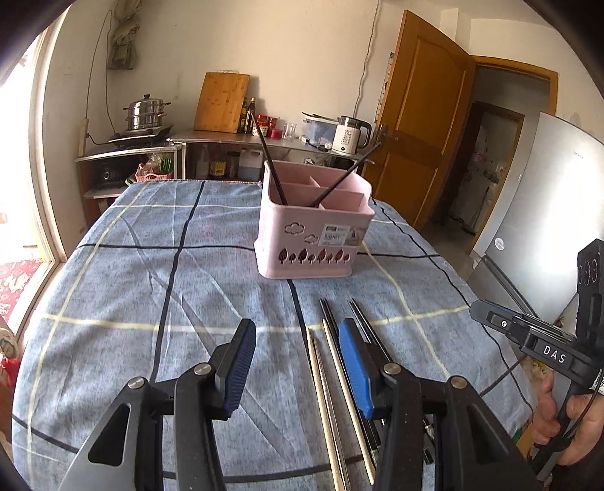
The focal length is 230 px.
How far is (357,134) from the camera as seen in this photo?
1.173 meters

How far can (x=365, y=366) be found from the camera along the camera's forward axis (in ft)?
0.267

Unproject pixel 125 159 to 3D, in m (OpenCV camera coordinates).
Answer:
(-1.068, -0.644, 1.016)

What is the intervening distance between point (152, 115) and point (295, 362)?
58.23 inches

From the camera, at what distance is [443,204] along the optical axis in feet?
9.098

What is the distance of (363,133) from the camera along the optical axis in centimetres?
119.9

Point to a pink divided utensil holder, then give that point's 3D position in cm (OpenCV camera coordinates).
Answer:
(313, 234), at (1.9, -3.8, 29.9)

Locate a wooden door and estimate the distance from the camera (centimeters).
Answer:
(423, 113), 120.1 centimeters

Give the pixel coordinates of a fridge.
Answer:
(547,227)

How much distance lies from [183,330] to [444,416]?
0.244m

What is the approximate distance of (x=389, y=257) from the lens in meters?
0.432

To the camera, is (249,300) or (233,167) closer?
(249,300)

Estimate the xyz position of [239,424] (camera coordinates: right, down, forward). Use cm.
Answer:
(-5.2, 13.9, 16.2)

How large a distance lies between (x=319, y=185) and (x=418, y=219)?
70.75 inches

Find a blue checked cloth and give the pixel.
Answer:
(151, 264)

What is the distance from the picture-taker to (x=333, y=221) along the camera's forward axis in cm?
29.2

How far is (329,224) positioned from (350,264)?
0.090 meters

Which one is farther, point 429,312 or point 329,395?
point 429,312

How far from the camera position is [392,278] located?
1.219 feet

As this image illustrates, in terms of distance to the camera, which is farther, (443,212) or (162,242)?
(443,212)

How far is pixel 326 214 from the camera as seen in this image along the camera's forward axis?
0.924ft
